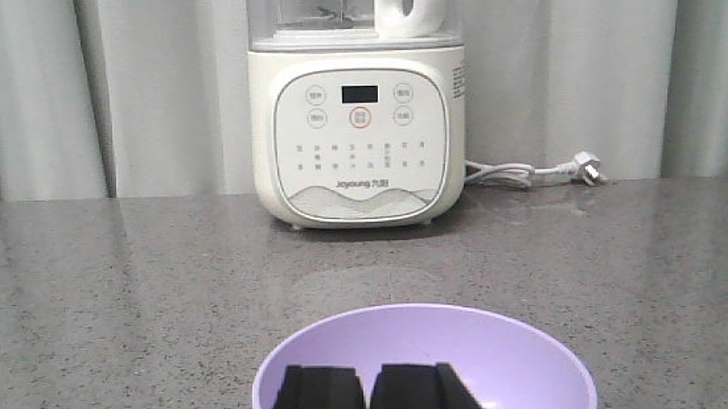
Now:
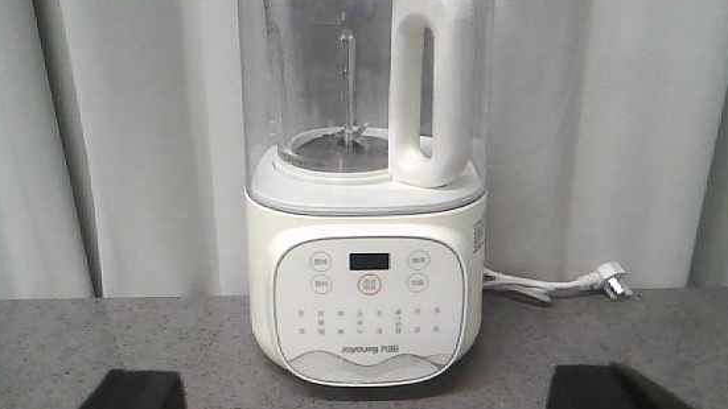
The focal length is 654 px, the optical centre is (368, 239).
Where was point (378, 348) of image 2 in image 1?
[370, 183]
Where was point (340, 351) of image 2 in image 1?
[335, 186]
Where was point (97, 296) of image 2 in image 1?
[111, 196]
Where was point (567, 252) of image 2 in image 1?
[546, 147]
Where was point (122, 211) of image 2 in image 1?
[135, 111]
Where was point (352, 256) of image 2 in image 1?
[343, 89]
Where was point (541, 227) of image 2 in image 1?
[520, 123]
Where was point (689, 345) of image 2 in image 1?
[659, 206]
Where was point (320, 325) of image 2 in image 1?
[316, 160]
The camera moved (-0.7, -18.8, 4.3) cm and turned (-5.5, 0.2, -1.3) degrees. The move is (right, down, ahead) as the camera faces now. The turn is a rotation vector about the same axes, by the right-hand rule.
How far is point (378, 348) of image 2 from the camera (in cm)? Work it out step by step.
Same point in image 1: (370, 183)
Lens distortion: small
Without the rotation = (370, 183) rotated by (5.5, -0.2, 1.3) degrees = (370, 119)
Shift in y = 119 − 348 = -229 px
Pixels from centre = 119 − 239 = -120 px
Depth = (focal length × move down − pixels from centre × move ahead) ÷ shift = (654 × (-18.8) − (-120) × 4.3) ÷ (-229) = (-12295.2 − (-516)) ÷ (-229) = -11779.2 ÷ (-229) = 51.4 cm
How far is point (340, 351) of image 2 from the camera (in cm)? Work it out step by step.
Same point in image 1: (335, 186)
Lens distortion: small
Without the rotation = (335, 186) rotated by (5.5, -0.2, 1.3) degrees = (334, 121)
Shift in y = 121 − 351 = -230 px
Pixels from centre = 121 − 239 = -118 px
Depth = (focal length × move down − pixels from centre × move ahead) ÷ shift = (654 × (-18.8) − (-118) × 4.3) ÷ (-230) = (-12295.2 − (-507.4)) ÷ (-230) = -11787.8 ÷ (-230) = 51.3 cm
